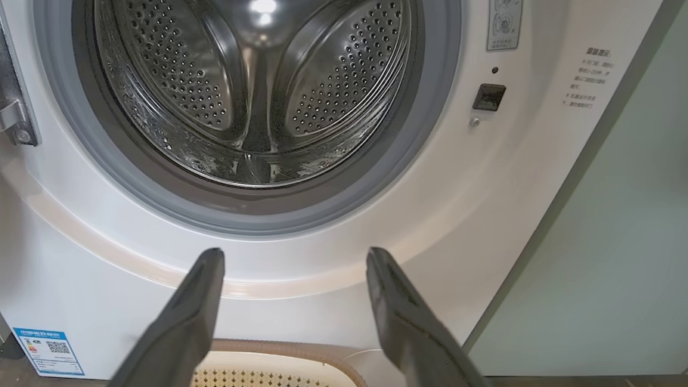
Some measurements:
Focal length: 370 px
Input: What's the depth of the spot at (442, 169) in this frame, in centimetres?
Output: 35.7 centimetres
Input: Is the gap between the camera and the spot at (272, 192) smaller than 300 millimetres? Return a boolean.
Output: False
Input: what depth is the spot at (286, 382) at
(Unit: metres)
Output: 0.478 metres
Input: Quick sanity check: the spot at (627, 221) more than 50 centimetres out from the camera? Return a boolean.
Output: False
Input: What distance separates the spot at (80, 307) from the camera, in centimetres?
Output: 39.4 centimetres
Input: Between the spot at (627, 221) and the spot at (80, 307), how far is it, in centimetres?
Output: 60.5 centimetres
